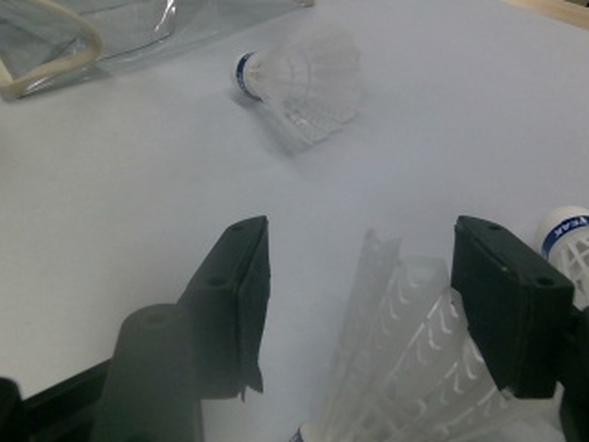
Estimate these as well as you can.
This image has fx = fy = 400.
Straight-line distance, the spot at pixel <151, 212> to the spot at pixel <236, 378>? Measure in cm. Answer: 14.0
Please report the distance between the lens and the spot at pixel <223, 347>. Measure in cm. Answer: 7.3
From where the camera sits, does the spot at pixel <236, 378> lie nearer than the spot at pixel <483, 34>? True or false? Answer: True.
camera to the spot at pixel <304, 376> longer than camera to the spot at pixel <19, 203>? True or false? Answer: False.
